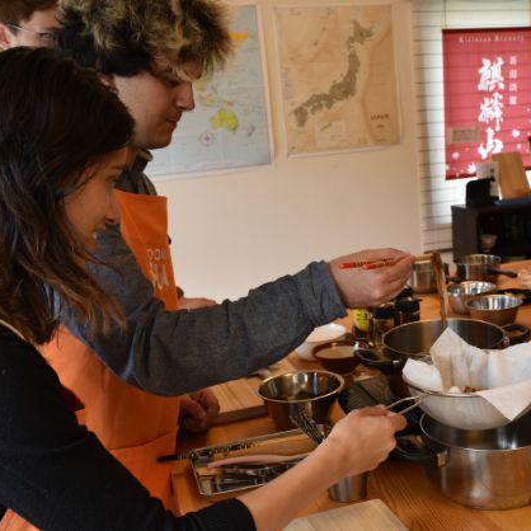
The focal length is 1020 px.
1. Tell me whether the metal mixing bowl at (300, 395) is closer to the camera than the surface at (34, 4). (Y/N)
Y.
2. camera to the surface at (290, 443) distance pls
1.59 metres from the camera.
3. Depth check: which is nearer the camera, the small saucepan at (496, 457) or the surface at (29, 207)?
That would be the surface at (29, 207).
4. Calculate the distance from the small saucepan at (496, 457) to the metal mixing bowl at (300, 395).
Close to 0.45 metres.
